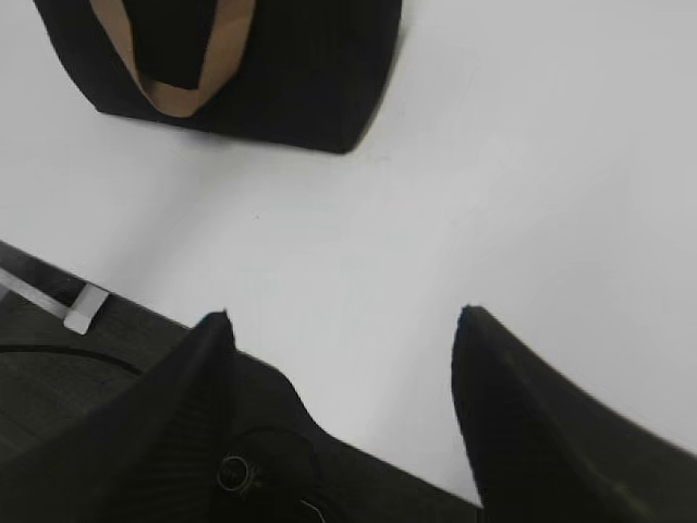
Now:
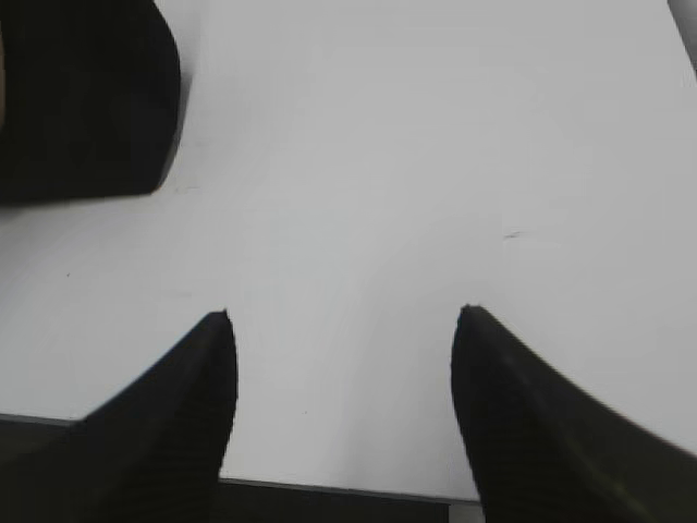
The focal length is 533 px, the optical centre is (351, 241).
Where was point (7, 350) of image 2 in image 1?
[203, 273]
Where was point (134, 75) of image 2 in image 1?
[361, 39]
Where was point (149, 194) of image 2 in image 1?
[344, 155]
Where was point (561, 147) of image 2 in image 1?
out of view
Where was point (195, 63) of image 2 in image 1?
[412, 19]
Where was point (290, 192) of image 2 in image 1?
[480, 187]
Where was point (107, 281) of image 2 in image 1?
[294, 233]
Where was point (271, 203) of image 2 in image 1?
[458, 194]
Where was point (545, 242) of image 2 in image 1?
out of view
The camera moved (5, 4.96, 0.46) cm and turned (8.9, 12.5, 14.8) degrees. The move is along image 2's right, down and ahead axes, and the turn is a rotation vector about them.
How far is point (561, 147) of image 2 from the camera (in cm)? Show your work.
Match in image 1: out of view, so can't triangulate
Depth ≈ 42.6 cm
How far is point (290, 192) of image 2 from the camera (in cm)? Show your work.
Match in image 1: (480, 187)
Lens distortion: small
With the camera's turn undone = (480, 187) rotated by (-8.9, -12.5, -14.8) degrees = (355, 254)
Parallax in x = 355 - 290 = 65 px
Pixels from centre = 355 - 351 = 4 px
Depth = (focal length × move right - pixels from centre × move ahead) / parallax = (533 × 5 - 4 × 0.46) / 65 = (2665 - 1.84) / 65 = 2663.16 / 65 = 41.0 cm
